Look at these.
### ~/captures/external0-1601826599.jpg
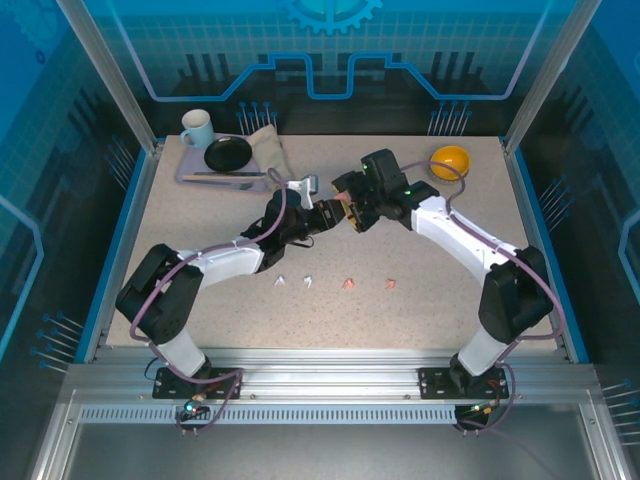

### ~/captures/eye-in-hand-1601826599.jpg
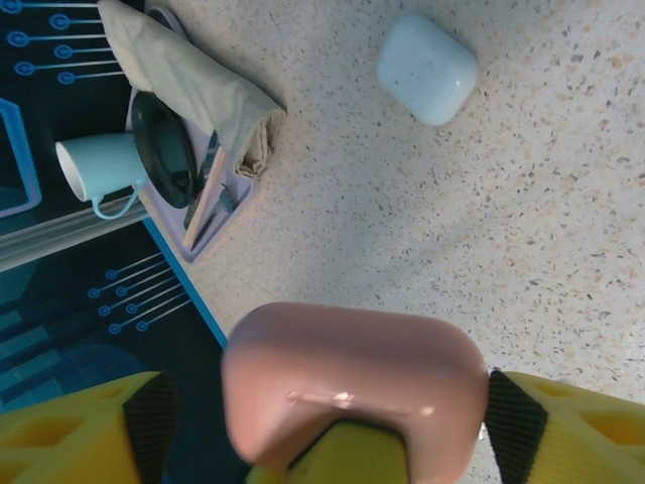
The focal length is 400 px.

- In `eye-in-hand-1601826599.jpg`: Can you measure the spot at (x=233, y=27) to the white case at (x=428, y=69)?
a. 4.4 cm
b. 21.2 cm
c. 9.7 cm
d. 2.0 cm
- b
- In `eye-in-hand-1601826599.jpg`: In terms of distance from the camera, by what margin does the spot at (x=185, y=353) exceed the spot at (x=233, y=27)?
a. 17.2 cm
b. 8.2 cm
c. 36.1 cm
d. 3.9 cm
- c
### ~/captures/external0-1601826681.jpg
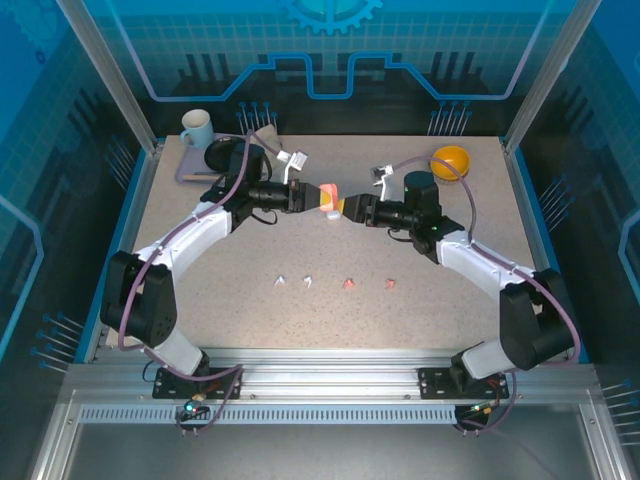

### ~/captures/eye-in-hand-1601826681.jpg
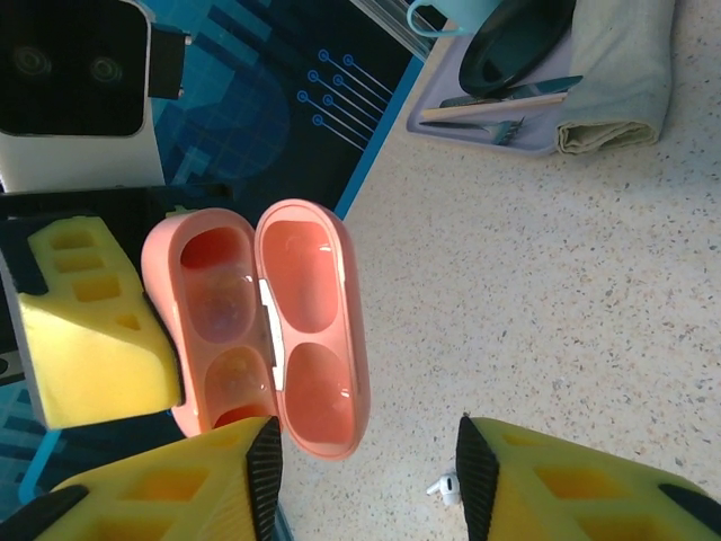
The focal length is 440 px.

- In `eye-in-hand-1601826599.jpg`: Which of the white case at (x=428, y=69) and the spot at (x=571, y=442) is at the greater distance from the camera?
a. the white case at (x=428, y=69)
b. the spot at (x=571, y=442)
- a
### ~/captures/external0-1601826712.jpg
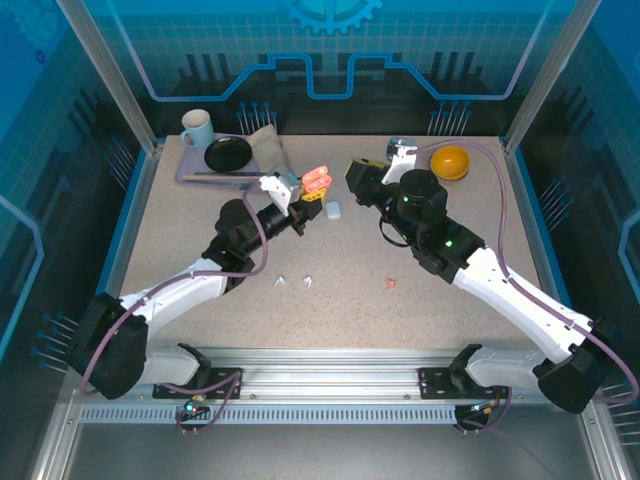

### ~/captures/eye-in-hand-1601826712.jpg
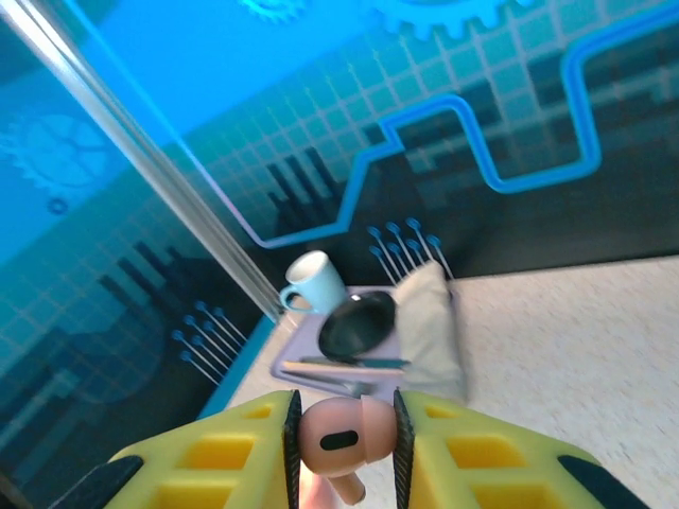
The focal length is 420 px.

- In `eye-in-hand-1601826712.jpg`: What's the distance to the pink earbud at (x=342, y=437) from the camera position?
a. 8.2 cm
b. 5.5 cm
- a
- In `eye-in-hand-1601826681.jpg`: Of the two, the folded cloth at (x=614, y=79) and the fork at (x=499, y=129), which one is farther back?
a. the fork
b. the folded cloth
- a
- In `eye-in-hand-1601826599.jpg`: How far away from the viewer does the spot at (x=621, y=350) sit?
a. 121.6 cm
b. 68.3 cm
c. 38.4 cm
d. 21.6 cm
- d
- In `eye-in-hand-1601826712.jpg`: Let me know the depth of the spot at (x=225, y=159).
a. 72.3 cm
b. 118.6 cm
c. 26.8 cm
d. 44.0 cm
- a
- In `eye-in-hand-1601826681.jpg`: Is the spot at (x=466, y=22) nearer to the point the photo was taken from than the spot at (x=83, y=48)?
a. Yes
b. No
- b
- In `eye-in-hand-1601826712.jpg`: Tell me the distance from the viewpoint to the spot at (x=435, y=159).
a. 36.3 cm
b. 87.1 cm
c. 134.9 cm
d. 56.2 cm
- d
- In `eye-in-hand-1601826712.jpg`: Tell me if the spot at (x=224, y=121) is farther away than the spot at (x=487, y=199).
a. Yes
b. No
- a
